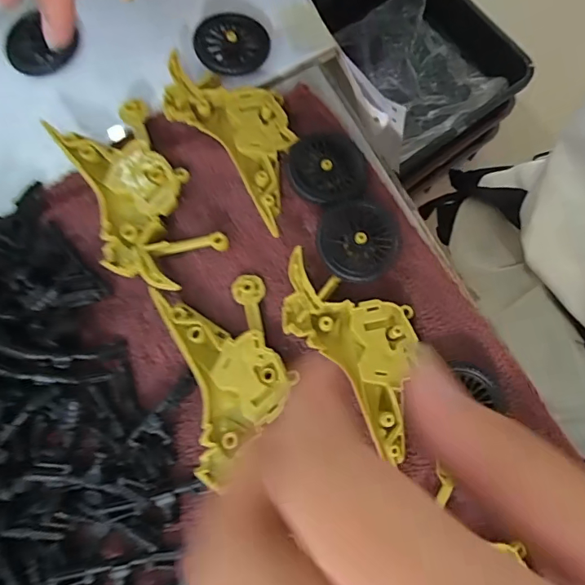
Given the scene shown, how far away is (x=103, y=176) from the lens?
0.227 meters

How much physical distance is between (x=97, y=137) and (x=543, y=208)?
0.255 m

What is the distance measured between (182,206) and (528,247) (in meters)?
0.208

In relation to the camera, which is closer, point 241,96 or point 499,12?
point 241,96

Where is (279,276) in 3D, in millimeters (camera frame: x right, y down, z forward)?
(-6, -8, 219)

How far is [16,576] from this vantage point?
0.193 m

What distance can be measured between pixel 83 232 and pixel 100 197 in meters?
0.019

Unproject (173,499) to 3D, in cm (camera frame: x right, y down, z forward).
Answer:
(-5.0, 8.7, 20.0)

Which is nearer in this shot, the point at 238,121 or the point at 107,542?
the point at 107,542

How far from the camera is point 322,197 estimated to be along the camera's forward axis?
0.213 meters

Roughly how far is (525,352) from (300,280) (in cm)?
17.9

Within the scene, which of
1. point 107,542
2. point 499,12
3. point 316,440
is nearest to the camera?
point 316,440

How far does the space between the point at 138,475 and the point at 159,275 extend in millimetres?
85

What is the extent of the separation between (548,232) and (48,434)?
283mm

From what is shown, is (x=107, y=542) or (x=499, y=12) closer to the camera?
(x=107, y=542)

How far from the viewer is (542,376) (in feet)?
0.953

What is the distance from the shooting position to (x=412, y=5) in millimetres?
874

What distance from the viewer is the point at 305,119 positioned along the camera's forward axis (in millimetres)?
228

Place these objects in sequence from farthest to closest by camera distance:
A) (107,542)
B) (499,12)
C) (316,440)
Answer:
(499,12)
(107,542)
(316,440)

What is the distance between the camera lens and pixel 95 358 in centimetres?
21.1

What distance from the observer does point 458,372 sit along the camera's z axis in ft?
0.641

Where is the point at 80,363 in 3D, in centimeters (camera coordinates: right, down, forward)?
(-9.2, 3.1, 21.0)

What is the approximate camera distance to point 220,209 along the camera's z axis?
0.227 meters
